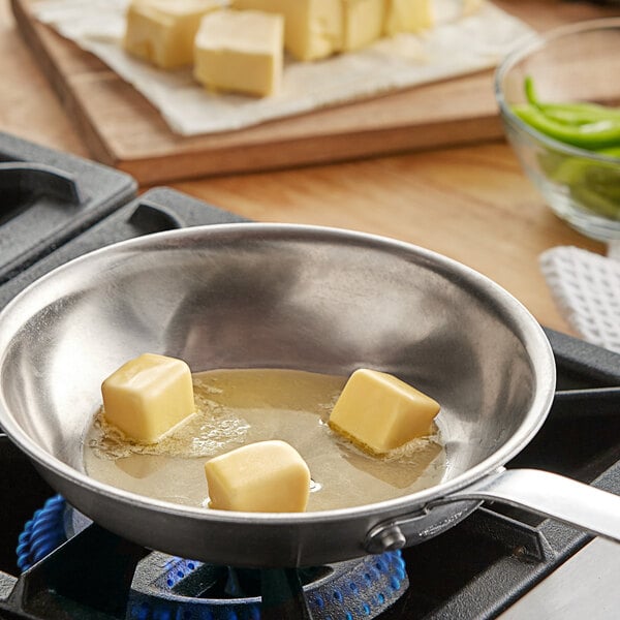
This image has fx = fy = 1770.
Q: Depth reading at the margarine cube at [381, 411]?
A: I'd say 658 millimeters.
Q: Give the depth of the spot at pixel [264, 396] relative to the camera.
A: Its depth is about 700 millimeters.
Q: Camera distance of the rivet on pan at [389, 539]?
A: I'd say 561 millimeters.
Q: i need the depth for the spot at pixel [417, 412]
A: 657 millimeters.
Q: Now determine: the spot at pixel [78, 245] or the spot at pixel [57, 364], which is farther from the camera?
A: My answer is the spot at pixel [78, 245].
Q: Now find how far the spot at pixel [78, 245] is from the rivet on pan at [389, 539].
A: Somewhere around 335 millimeters.
